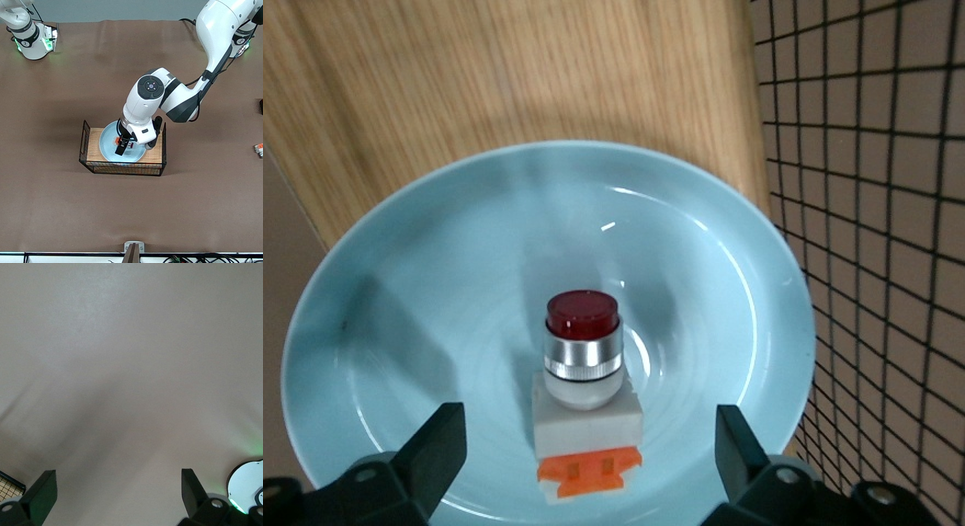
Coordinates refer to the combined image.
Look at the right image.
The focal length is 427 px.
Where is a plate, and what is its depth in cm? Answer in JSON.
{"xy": [406, 318], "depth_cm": 14.6}
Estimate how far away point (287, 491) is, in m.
0.10
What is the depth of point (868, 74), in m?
0.10
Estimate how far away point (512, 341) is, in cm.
15.8
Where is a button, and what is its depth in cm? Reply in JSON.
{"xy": [586, 397], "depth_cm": 14.1}
